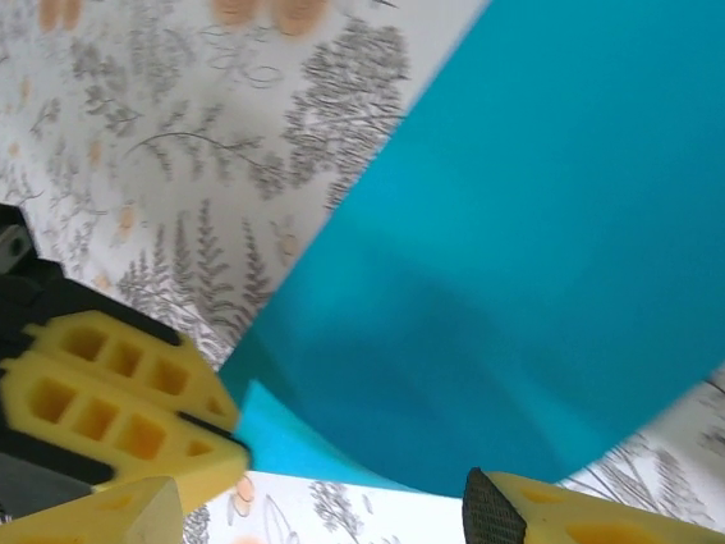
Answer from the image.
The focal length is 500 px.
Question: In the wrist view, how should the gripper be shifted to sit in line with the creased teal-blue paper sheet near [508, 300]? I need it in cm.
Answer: right by 5 cm and up by 2 cm

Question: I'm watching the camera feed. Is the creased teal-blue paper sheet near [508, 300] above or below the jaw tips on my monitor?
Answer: above

